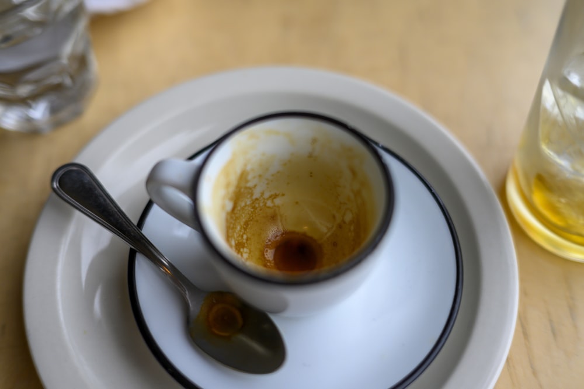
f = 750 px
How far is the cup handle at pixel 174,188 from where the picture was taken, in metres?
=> 0.248
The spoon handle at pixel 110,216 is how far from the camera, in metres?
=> 0.268
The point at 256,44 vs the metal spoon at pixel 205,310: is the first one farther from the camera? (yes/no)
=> Yes.
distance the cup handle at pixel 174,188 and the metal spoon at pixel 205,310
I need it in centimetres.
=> 4.3
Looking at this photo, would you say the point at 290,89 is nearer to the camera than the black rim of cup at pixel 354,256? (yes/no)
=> No.
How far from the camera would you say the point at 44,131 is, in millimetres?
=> 329
